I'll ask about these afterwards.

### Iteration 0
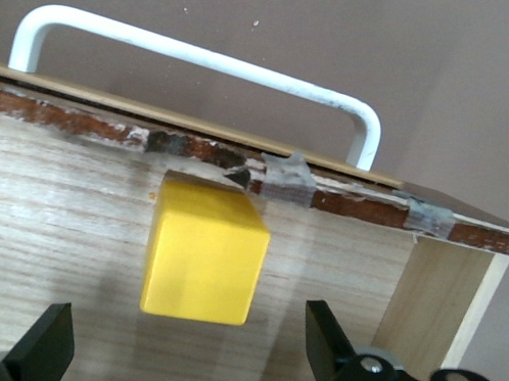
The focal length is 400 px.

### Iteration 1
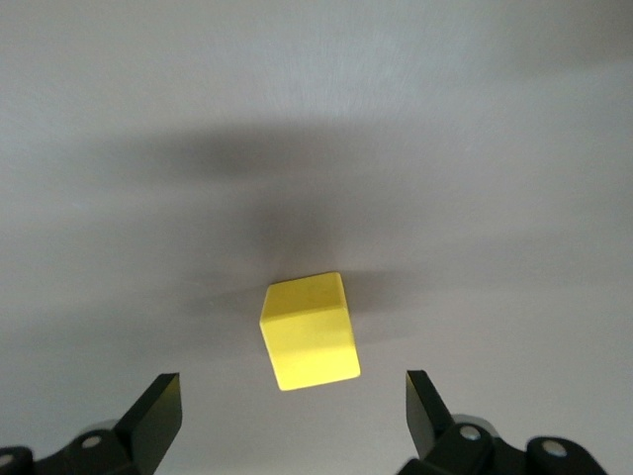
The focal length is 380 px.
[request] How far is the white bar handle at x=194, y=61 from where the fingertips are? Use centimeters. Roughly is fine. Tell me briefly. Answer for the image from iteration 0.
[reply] Approximately 10 centimetres.
